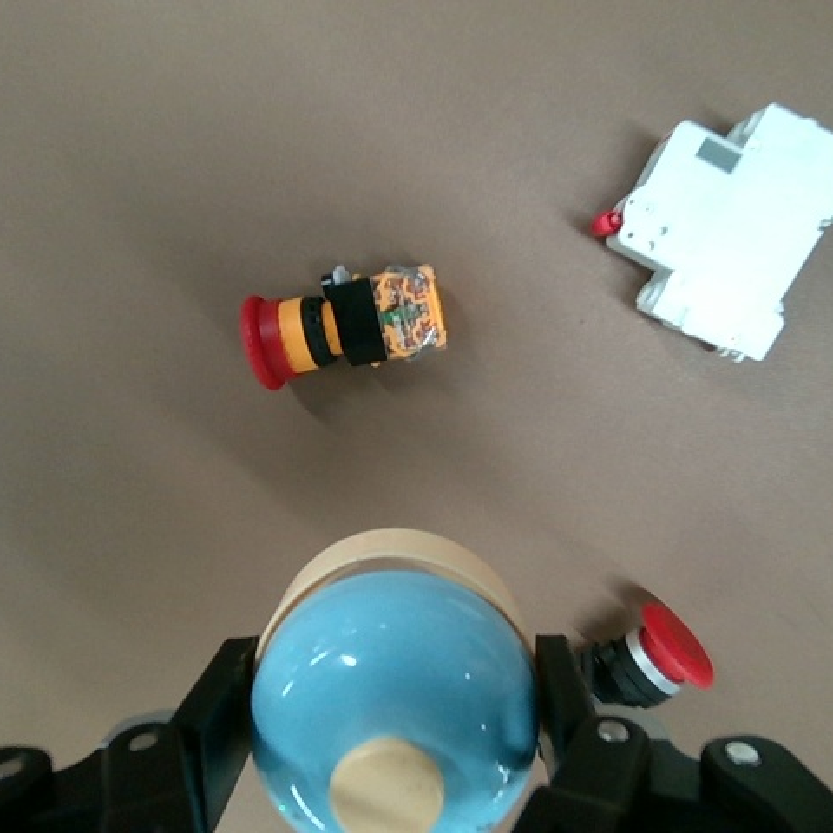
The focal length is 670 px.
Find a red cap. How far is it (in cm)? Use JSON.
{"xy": [672, 649], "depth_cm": 26.2}
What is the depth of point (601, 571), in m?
0.29
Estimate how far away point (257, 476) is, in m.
0.30
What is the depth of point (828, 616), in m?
0.29
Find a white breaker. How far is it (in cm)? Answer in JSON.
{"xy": [726, 216], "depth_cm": 22.6}
